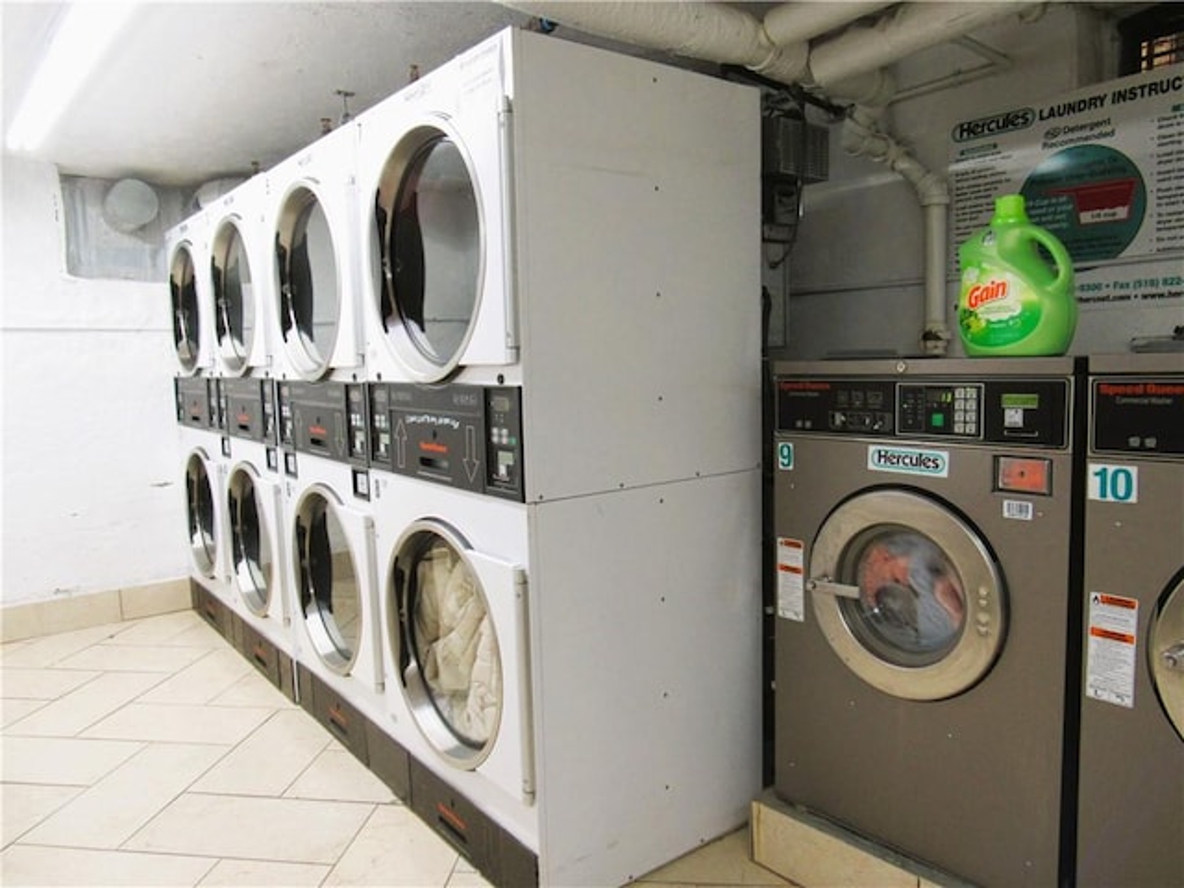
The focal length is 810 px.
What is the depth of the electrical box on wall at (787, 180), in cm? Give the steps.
Edge pixels: (784, 112), (784, 245)
Real size ≈ 39.8 cm
Apparent size = 245 − 112 = 133 px
Depth = focal length × real size ÷ apparent size = 810 × 39.8 ÷ 133 = 242.4 cm
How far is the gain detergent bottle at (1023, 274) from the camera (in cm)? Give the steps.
Edge pixels: (1016, 194), (1016, 356)
Real size ≈ 35.3 cm
Apparent size = 356 − 194 = 162 px
Depth = focal length × real size ÷ apparent size = 810 × 35.3 ÷ 162 = 176.5 cm
